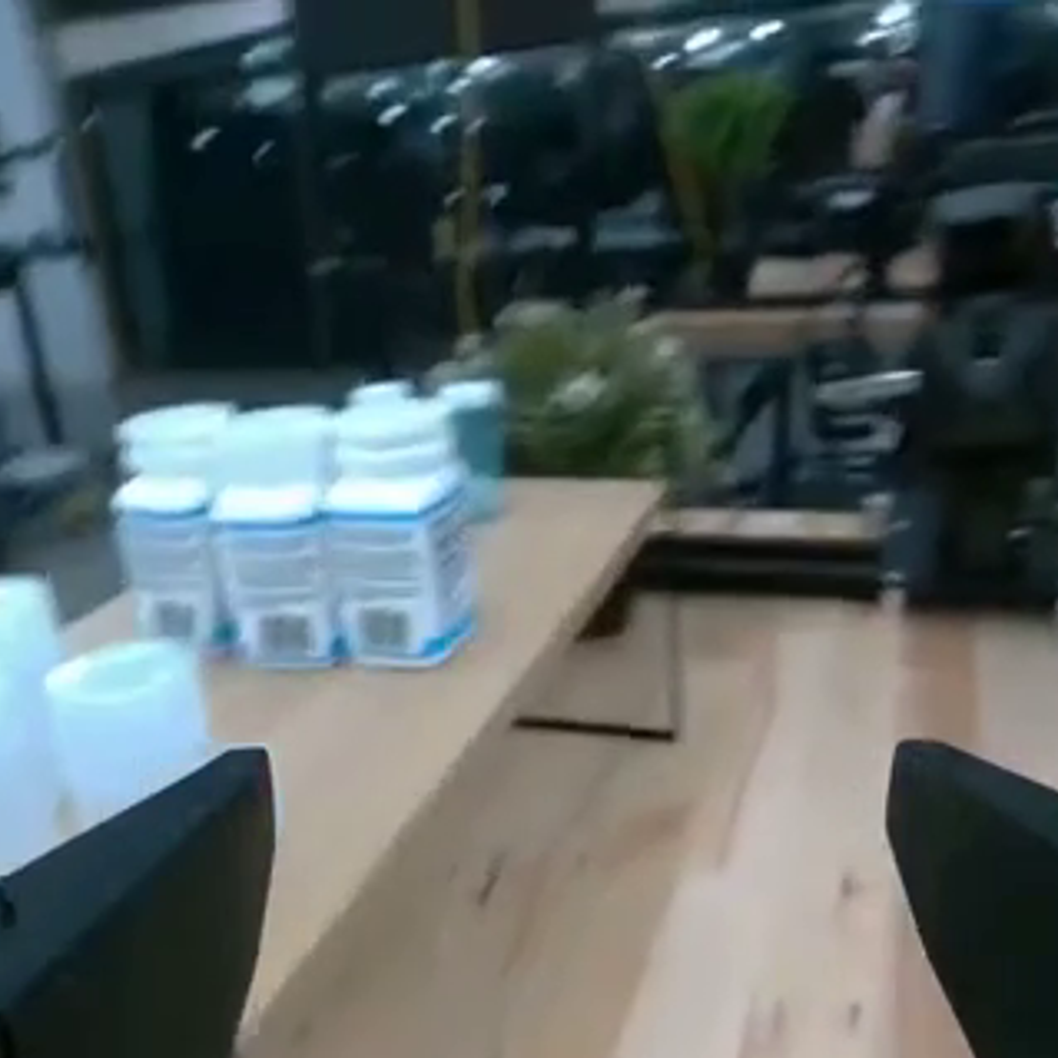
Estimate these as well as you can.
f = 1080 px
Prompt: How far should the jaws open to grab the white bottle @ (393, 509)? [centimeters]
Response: approx. 4.7 cm

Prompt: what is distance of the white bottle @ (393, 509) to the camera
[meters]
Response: approx. 0.342 m

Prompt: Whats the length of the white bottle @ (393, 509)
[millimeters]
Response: approx. 86 mm

